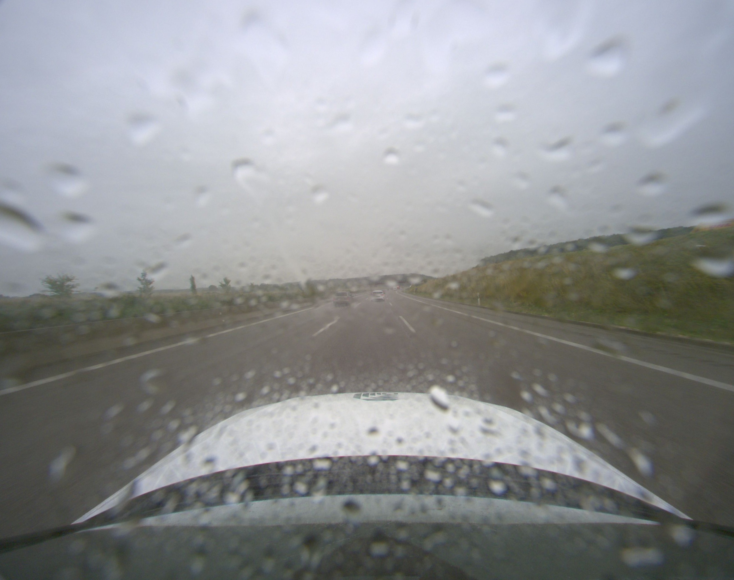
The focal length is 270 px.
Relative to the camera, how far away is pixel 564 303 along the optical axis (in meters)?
17.2

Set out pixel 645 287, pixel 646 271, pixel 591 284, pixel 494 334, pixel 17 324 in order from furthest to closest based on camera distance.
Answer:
1. pixel 591 284
2. pixel 646 271
3. pixel 645 287
4. pixel 494 334
5. pixel 17 324

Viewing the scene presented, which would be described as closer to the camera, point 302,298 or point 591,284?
point 591,284

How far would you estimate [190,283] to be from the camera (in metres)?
48.7

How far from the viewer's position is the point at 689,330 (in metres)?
9.45

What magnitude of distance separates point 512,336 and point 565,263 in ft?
55.8

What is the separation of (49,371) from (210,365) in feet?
9.93

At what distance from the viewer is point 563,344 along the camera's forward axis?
23.7ft

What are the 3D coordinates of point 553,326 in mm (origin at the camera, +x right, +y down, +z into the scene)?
(7001, 1459, 10615)

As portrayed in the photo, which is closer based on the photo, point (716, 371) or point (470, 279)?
point (716, 371)

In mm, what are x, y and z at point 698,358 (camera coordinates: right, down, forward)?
(6645, 1408, 5593)

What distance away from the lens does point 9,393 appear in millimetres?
4283

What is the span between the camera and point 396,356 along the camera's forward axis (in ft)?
21.0

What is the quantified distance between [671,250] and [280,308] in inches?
912

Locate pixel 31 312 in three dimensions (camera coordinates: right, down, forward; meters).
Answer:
(-8.03, 0.56, 6.48)

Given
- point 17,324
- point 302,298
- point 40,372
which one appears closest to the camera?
point 40,372

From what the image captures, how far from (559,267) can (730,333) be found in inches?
604

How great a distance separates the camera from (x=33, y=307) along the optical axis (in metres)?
6.80

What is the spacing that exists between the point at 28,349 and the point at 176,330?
401 centimetres

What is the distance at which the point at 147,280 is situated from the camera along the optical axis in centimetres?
3883

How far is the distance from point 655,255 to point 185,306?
23.5m

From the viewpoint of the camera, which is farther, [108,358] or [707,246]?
[707,246]

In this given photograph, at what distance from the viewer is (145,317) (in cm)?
859
